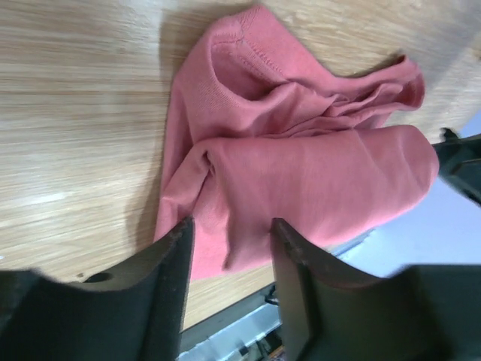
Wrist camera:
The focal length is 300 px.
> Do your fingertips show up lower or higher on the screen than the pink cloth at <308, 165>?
lower
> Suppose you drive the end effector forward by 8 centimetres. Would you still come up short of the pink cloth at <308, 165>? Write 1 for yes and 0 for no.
0
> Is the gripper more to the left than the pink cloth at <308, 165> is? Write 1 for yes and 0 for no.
1
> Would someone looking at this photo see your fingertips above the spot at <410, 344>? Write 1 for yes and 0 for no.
1
